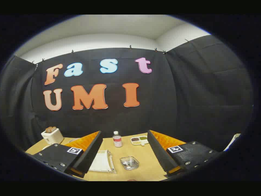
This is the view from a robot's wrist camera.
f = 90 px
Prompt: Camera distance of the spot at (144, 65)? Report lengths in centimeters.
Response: Close to 86.9 cm.

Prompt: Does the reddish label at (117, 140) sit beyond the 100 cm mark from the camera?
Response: Nope.

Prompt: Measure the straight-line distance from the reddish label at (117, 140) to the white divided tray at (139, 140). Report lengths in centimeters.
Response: Around 25.6 cm.

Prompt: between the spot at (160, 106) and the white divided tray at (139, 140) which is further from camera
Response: The spot at (160, 106) is further away.

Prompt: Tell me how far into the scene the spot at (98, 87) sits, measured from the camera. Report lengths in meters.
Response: The camera is 0.739 m from the spot at (98, 87).

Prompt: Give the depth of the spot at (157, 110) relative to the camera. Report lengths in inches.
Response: I'd say 34.1 in.

